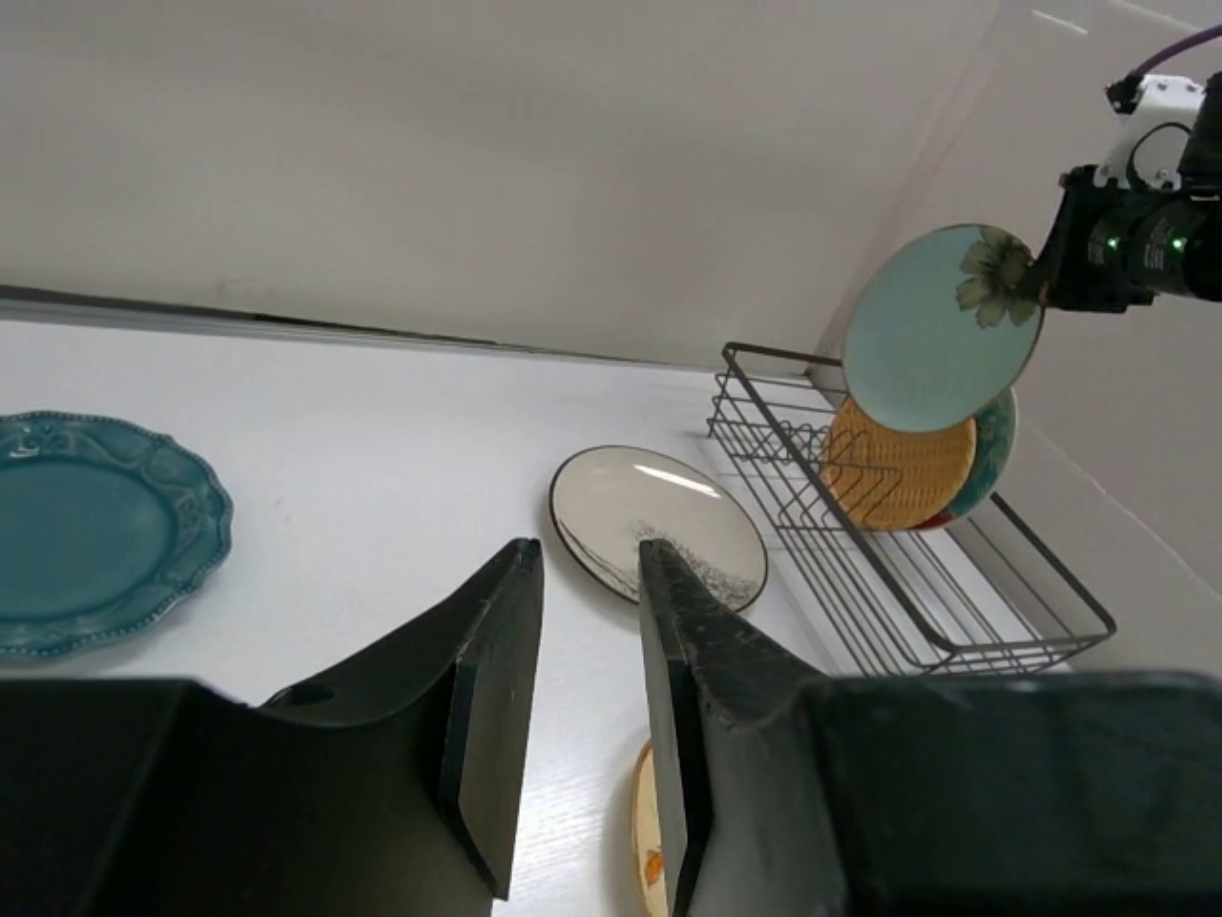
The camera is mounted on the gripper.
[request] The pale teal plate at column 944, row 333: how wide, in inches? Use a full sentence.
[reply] The width of the pale teal plate at column 944, row 333 is 7.2 inches.
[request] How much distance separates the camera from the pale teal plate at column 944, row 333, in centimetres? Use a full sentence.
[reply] The pale teal plate at column 944, row 333 sits 63.0 centimetres from the camera.
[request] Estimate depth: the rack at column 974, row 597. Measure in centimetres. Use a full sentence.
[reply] The rack at column 974, row 597 sits 83.3 centimetres from the camera.
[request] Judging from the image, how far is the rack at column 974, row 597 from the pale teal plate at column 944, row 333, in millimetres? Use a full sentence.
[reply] The estimated distance from the pale teal plate at column 944, row 333 to the rack at column 974, row 597 is 351 millimetres.
